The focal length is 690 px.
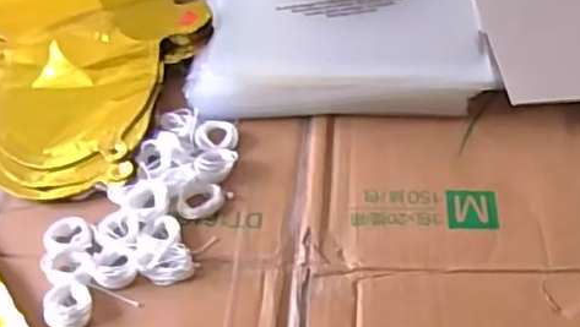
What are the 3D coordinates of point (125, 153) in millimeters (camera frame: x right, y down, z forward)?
(-112, -6, 493)

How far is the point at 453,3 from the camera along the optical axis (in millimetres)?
554

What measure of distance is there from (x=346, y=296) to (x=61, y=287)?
0.173 m

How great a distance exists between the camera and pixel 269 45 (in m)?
0.535

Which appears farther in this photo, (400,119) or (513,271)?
(400,119)

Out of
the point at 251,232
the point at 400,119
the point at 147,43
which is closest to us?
the point at 251,232

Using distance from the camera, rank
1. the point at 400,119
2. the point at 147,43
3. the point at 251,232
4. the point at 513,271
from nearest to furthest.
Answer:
the point at 513,271 < the point at 251,232 < the point at 400,119 < the point at 147,43

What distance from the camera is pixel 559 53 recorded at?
49.8 cm

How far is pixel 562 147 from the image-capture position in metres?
0.481

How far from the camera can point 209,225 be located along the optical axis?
0.462 m

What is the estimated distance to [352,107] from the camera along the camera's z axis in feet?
1.702

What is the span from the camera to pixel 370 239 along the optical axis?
440mm

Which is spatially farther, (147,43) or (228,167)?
(147,43)

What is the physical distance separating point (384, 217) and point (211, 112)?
0.152m

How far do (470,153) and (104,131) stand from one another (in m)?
0.262

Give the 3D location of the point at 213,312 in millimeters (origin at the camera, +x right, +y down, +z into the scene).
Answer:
(-45, 91, 418)

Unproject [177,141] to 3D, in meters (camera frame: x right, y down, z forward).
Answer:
(-0.078, -0.015, 0.497)

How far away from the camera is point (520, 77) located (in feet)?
1.586

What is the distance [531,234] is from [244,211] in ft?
0.628

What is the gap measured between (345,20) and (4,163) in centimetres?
27.3

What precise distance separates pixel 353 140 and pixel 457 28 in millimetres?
125

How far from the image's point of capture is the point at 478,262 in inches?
16.48

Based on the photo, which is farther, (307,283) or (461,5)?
(461,5)
